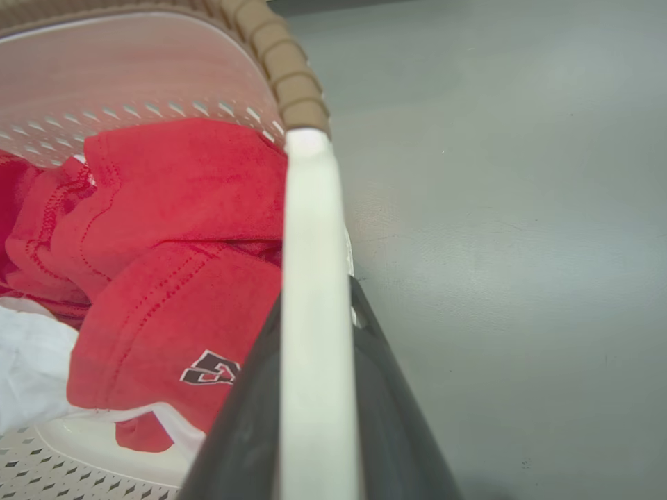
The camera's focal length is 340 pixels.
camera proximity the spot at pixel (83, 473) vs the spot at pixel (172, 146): The spot at pixel (172, 146).
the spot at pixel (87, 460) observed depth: 20.8cm.
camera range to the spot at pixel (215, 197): 14.0cm.
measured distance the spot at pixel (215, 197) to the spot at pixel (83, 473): 20.7cm.
